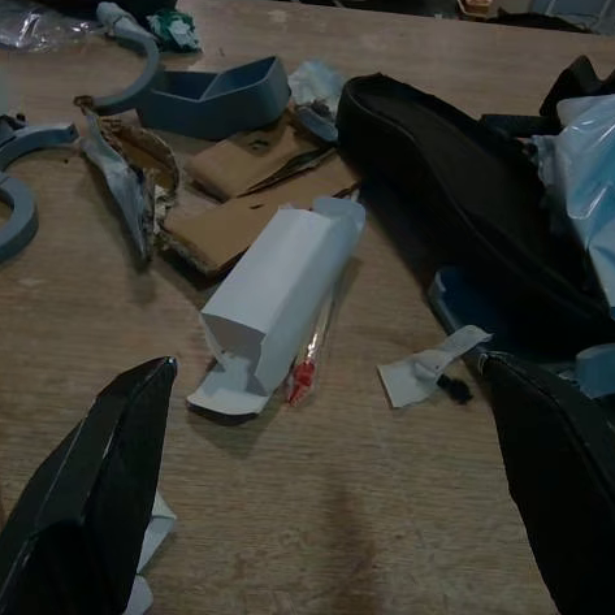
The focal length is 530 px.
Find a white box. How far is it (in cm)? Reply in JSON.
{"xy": [274, 297], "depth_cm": 21.0}
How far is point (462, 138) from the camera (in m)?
0.306
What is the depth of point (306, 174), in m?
0.301
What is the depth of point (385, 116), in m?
0.288
